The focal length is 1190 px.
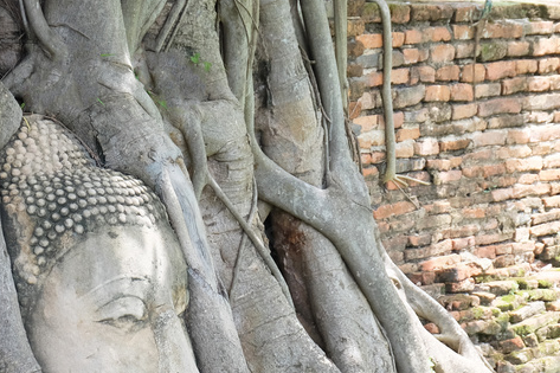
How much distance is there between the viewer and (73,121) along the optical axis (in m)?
3.16

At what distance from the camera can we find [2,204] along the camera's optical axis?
286 centimetres

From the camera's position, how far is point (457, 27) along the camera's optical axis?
5337 millimetres

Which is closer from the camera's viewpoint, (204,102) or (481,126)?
(204,102)

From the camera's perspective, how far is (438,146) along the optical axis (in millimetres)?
5399

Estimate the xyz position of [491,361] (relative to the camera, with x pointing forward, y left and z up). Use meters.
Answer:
(5.36, -0.93, -0.78)

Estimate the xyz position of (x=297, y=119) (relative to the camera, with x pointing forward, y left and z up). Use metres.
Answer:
(4.09, -0.06, 0.23)

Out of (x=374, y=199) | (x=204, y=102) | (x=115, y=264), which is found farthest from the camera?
(x=374, y=199)

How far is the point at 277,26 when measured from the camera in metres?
4.09

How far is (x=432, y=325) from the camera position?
4.81 metres

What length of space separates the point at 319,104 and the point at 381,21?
38.3 inches

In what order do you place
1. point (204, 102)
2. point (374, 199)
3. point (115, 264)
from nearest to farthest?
point (115, 264), point (204, 102), point (374, 199)

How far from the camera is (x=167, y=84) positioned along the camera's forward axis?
368cm

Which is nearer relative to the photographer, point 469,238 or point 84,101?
point 84,101

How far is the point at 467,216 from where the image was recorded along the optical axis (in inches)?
219

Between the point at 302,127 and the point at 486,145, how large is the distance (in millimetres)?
1714

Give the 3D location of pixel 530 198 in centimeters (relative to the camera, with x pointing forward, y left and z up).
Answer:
(579, -118, -6)

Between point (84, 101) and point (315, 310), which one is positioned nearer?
point (84, 101)

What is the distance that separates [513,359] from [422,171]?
93cm

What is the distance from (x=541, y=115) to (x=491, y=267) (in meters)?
0.75

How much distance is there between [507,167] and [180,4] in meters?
2.43

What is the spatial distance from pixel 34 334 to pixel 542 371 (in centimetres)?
314

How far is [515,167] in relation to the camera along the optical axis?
5.71m
